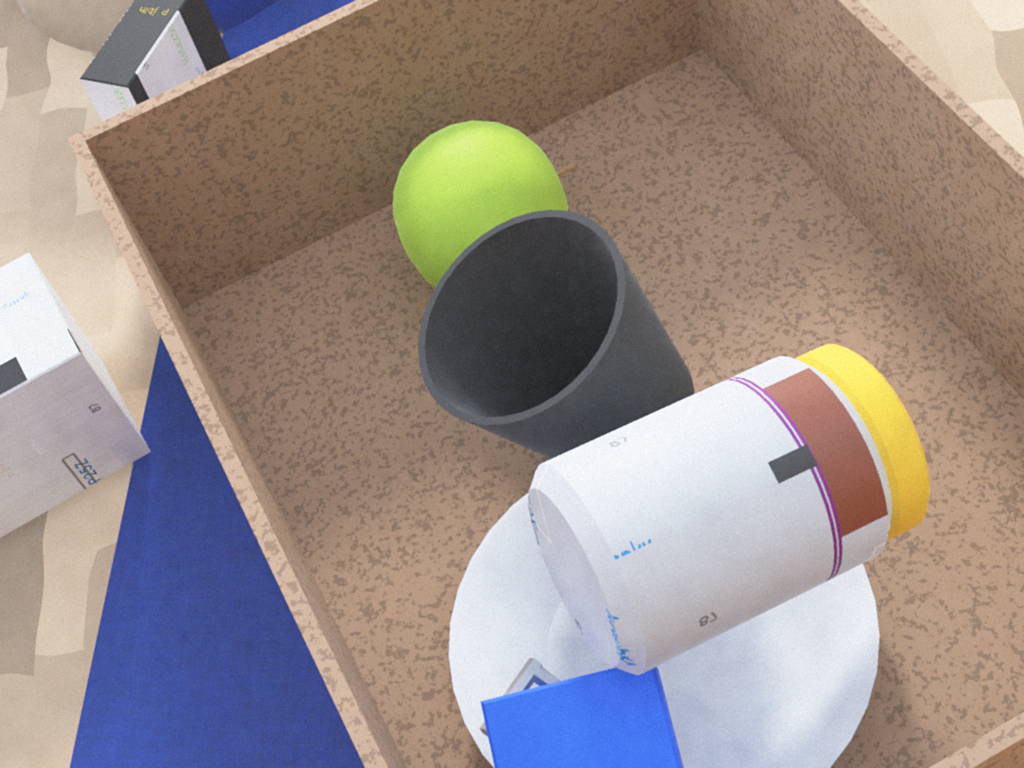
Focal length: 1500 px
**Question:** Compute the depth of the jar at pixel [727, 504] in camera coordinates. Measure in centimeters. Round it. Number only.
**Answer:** 46

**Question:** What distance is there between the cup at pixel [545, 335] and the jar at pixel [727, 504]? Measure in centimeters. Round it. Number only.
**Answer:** 16

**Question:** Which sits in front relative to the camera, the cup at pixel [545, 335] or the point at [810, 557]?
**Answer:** point at [810, 557]

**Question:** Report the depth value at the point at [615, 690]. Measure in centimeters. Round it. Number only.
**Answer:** 50

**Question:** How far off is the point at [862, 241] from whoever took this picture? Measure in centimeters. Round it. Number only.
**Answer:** 67

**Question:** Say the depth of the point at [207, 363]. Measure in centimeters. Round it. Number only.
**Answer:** 68

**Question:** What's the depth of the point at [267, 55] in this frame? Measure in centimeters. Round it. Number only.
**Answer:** 63

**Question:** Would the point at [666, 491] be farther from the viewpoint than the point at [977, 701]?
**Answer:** no

